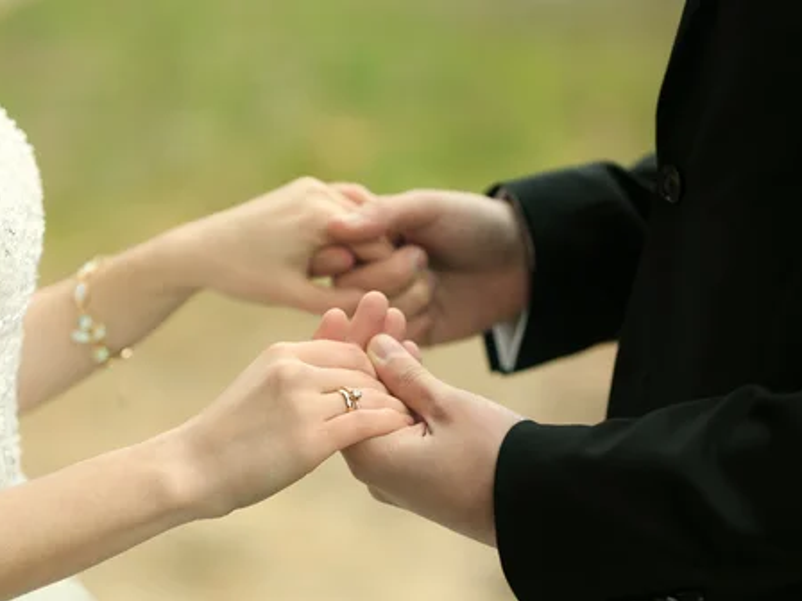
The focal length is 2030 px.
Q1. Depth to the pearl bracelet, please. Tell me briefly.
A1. 1.39 metres from the camera.

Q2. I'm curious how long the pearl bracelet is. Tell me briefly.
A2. Around 0.07 metres, longest side.

